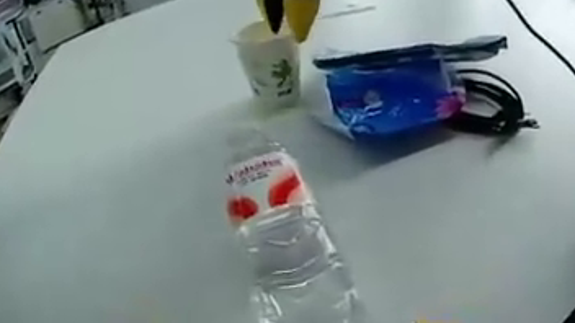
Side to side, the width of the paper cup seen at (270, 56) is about 57 millimetres.
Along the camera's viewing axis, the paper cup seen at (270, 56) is 312 millimetres out.
